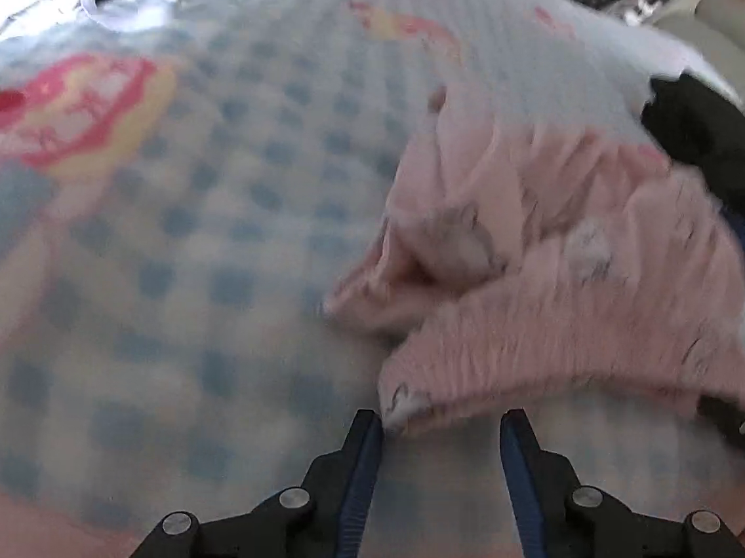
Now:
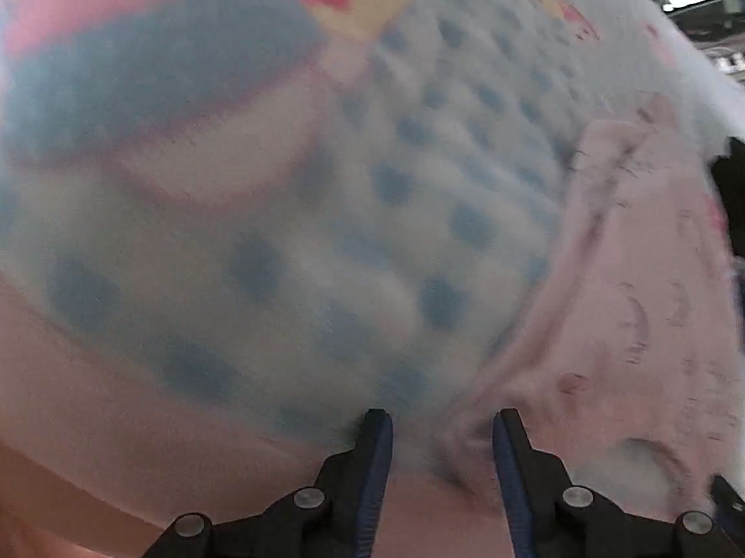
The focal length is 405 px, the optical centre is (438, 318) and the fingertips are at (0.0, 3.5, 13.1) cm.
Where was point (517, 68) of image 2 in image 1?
[314, 109]
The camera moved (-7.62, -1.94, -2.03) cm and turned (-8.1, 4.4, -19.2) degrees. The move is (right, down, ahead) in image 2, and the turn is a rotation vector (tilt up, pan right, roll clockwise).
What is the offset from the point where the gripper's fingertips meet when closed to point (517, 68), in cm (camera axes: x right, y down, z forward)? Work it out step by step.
In image 1: (314, 109)
Lens distortion: too large to triangulate
Depth ≈ 18.9 cm
Right of the camera ≈ 4.3 cm
Down from the camera ≈ -13.7 cm
Offset = (right, down, depth) − fingertips = (4.3, -13.7, 18.9) − (0.0, 3.5, 13.1) = (4.3, -17.2, 5.8) cm
Between the fingers? no
